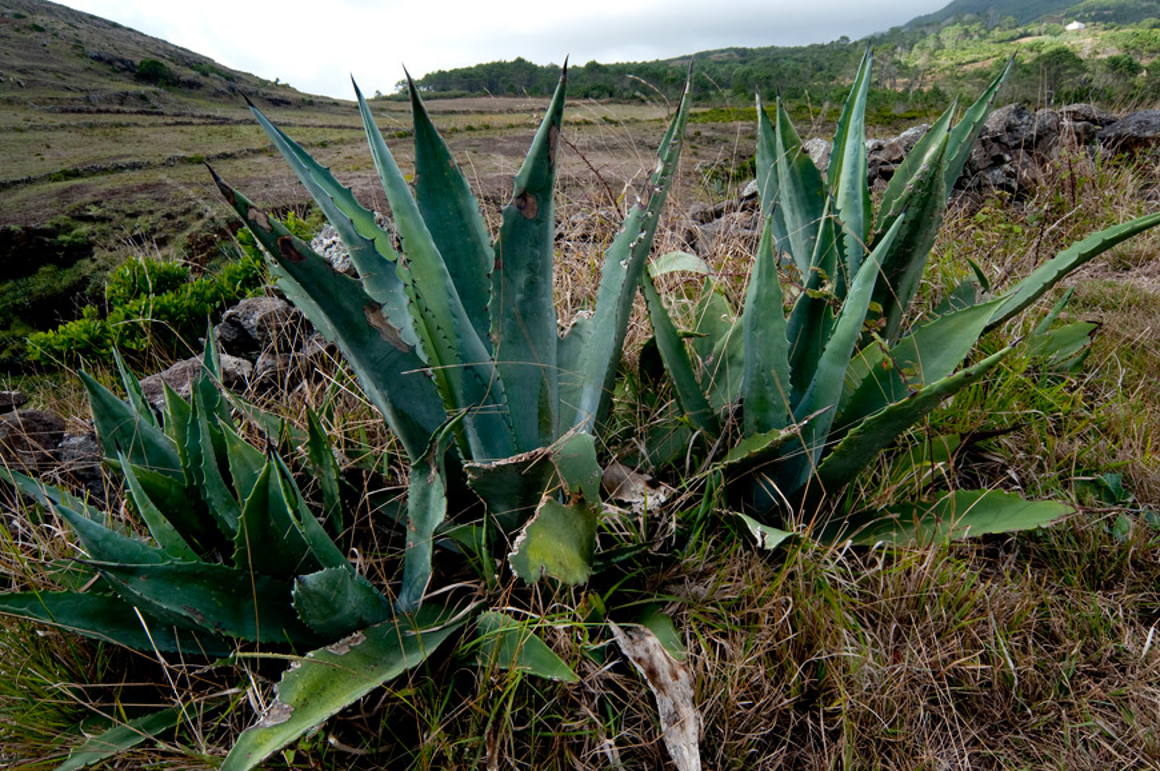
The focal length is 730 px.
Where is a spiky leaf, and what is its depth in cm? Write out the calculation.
Position in the image: (519, 648)
Edge pixels: (476, 623), (578, 680)
Size in pixels = √((578 - 476)² + (680 - 623)²) = 117 px
True size ≈ 22.6 cm
Distance = focal length · true size / size in pixels = 730 · 22.6 / 117 = 141.0 cm
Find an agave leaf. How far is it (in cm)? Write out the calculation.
Position in the image: (531, 288)
Edge pixels: (523, 451), (566, 70)
Size in pixels = √((566 - 523)² + (451 - 70)²) = 383 px
True size ≈ 78.6 cm
Distance = focal length · true size / size in pixels = 730 · 78.6 / 383 = 149.8 cm
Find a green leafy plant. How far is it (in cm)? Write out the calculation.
Position in the image: (471, 339)
Edge pixels: (359, 95), (567, 579)
Size in pixels = √((567 - 359)² + (579 - 95)²) = 527 px
True size ≈ 111.9 cm
Distance = focal length · true size / size in pixels = 730 · 111.9 / 527 = 155.0 cm
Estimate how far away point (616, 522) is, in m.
1.759
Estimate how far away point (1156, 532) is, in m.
1.921
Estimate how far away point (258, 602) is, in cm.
143.8
